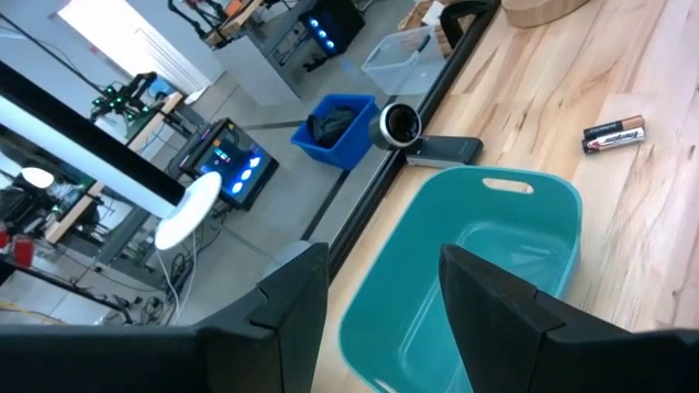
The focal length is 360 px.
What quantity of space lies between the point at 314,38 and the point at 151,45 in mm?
1978

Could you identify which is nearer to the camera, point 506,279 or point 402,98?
point 506,279

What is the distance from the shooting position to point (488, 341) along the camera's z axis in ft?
0.250

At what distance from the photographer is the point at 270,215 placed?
101.27 inches

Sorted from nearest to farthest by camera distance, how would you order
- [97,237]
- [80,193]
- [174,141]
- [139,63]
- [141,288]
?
[80,193] < [97,237] < [141,288] < [174,141] < [139,63]

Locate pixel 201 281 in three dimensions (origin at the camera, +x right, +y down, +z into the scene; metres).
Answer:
(-1.070, 0.618, 2.579)

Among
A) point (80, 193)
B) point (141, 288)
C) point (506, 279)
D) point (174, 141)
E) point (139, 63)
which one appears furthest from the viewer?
point (139, 63)

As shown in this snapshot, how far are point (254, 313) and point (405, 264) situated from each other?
12.04 inches

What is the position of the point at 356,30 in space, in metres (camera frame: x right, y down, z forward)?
(0.075, -1.714, 3.675)

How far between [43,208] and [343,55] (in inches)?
108.01

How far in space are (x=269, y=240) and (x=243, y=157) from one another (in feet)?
2.917

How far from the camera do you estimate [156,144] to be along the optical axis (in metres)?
3.104

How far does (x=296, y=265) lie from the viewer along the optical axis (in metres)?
0.088

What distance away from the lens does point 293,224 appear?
2.318 metres

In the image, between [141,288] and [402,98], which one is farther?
[141,288]

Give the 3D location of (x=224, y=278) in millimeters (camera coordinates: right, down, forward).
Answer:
(-849, 559, 2427)

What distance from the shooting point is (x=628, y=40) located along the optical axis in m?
0.413

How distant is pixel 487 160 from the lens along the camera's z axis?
431mm

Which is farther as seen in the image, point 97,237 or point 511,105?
point 97,237

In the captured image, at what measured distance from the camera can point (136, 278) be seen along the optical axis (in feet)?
8.572

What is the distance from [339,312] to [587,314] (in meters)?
0.387

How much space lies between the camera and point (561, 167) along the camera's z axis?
366mm
